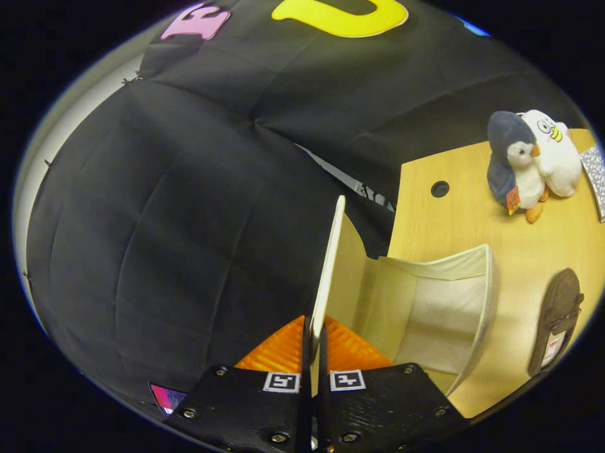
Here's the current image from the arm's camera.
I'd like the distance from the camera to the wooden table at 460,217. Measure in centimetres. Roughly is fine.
roughly 38 centimetres

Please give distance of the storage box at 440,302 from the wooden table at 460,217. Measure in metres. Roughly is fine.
roughly 0.23 metres

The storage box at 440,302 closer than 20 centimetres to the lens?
no

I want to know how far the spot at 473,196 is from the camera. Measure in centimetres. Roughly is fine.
roughly 36 centimetres

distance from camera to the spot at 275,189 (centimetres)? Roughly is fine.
roughly 77 centimetres

